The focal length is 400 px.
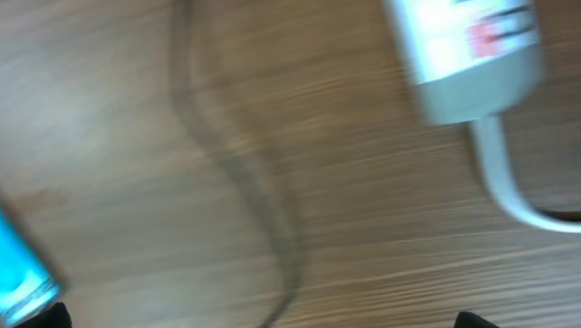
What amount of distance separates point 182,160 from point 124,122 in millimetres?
52

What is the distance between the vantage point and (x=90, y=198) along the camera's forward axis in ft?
1.015

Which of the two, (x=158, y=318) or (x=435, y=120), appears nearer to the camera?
(x=435, y=120)

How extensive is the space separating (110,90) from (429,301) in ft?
0.974

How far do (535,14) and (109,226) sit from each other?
1.126 feet

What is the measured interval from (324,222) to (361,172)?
47 millimetres

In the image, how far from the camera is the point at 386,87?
11.14 inches

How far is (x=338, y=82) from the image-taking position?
284 millimetres

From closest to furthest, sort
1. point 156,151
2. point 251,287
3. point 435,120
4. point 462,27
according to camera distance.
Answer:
1. point 462,27
2. point 435,120
3. point 156,151
4. point 251,287

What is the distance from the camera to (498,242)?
303 mm

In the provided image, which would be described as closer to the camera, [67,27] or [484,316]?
[67,27]

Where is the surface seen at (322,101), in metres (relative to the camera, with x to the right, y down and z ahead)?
(0.022, -0.044, 0.287)

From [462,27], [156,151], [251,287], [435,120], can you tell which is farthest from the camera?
[251,287]

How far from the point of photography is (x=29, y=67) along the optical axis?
28.9 centimetres

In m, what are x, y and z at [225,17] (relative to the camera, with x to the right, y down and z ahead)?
(-0.045, -0.101, 0.277)

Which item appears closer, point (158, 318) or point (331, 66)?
point (331, 66)

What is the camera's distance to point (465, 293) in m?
0.313

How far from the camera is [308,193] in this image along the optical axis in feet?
0.989

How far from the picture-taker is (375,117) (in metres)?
0.288

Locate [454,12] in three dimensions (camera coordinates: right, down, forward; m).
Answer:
(0.098, -0.090, 0.249)

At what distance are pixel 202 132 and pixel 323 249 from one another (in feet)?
0.426

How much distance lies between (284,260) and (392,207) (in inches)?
3.67

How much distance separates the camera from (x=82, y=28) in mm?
282
